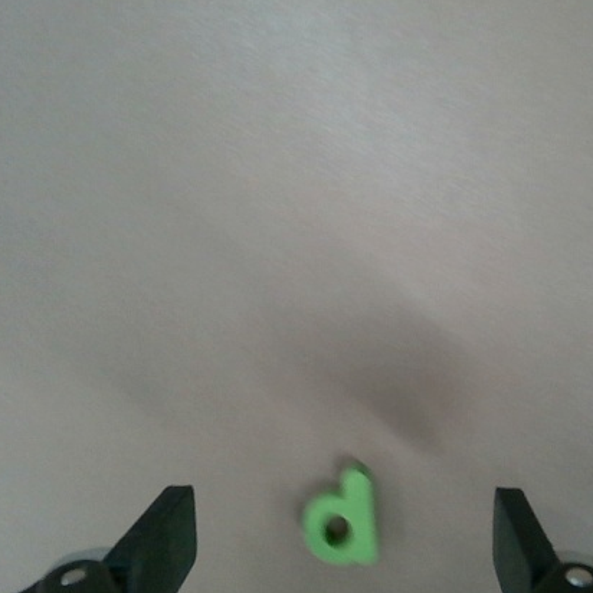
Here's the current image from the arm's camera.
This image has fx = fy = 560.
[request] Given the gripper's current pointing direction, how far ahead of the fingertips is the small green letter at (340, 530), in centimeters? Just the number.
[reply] 3.2
